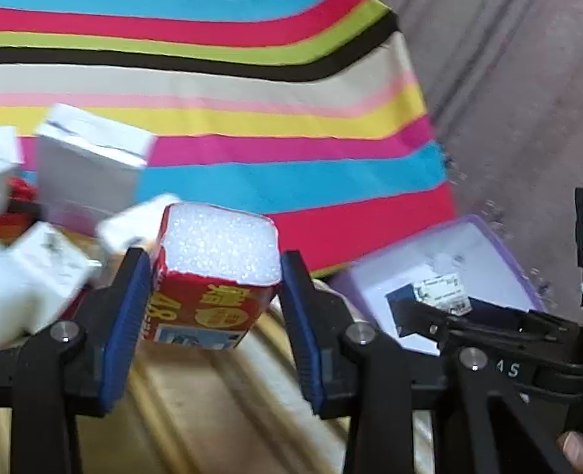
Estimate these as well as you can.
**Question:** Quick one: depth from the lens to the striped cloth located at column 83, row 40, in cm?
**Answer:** ~39.3 cm

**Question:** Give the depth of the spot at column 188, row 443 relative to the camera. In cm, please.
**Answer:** ~14.3 cm

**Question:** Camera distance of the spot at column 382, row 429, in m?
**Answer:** ~0.060 m

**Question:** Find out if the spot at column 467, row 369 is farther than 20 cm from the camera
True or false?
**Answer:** false

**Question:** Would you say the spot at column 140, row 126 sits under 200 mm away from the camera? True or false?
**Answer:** false

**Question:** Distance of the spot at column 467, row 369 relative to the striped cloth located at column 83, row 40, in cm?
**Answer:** ~51.4 cm

